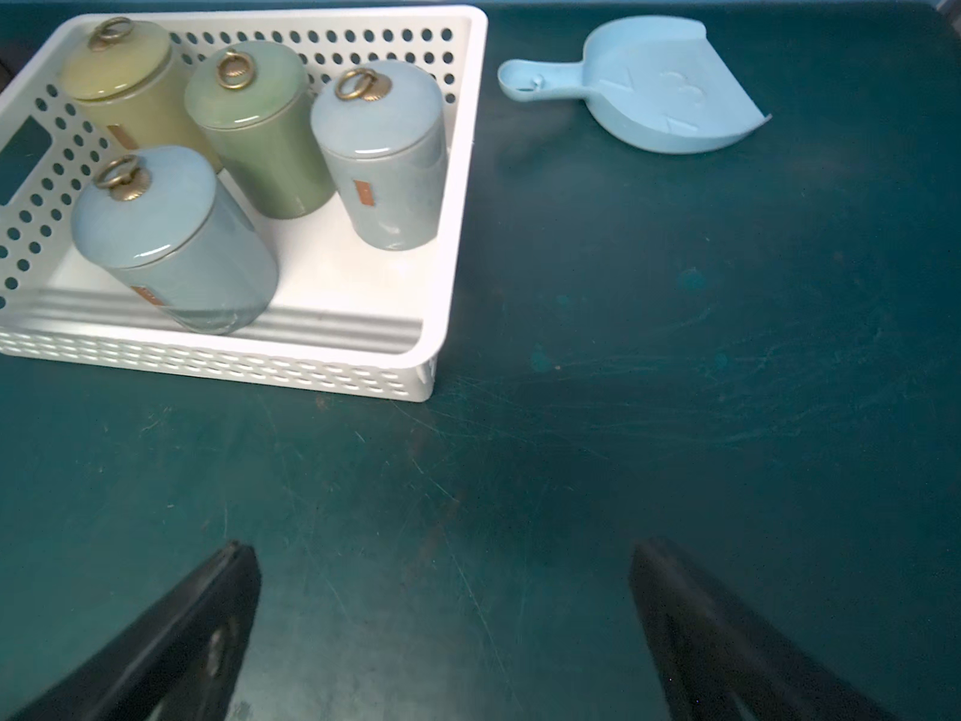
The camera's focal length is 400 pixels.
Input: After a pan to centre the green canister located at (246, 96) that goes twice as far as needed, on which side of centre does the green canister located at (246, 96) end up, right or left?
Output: right
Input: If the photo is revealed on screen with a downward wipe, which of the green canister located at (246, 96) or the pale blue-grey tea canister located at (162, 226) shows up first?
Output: the green canister
